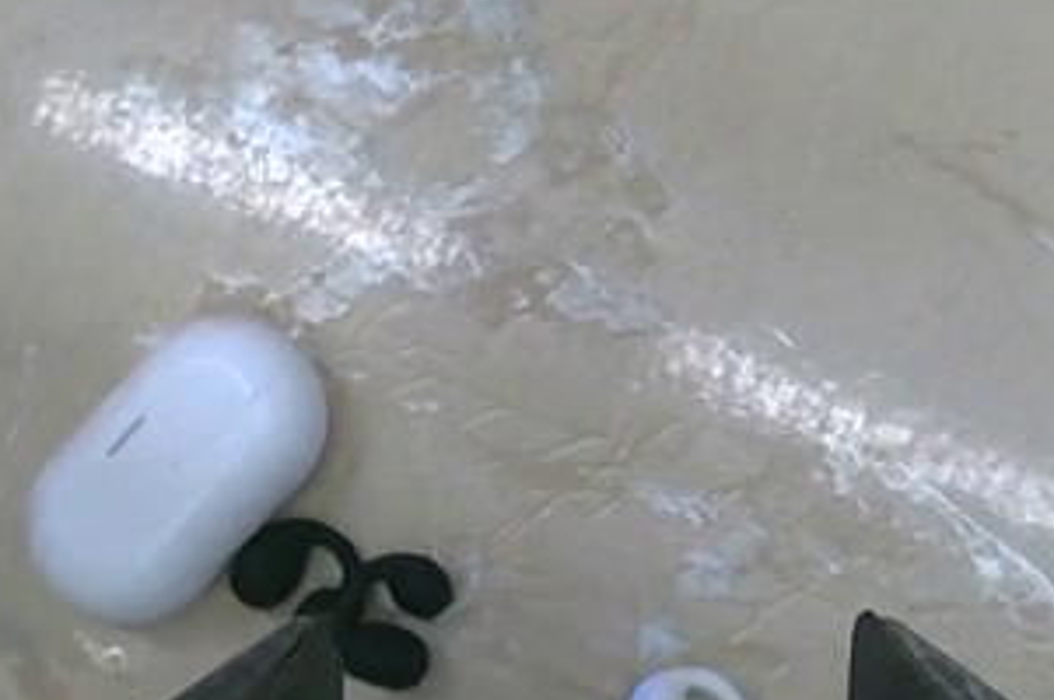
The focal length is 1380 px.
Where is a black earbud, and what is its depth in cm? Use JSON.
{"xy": [386, 656], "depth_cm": 26.7}
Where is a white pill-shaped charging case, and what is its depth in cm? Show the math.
Position in the image: (208, 435)
Opposite edges: (58, 594), (292, 348)
Size in pixels = √((292 - 58)² + (594 - 348)²) = 340 px
Physical size ≈ 6.4 cm
Depth = focal length · physical size / size in pixels = 1380 · 6.4 / 340 = 26.0 cm
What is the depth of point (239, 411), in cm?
26.0
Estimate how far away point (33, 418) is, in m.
0.29
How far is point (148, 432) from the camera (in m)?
0.26
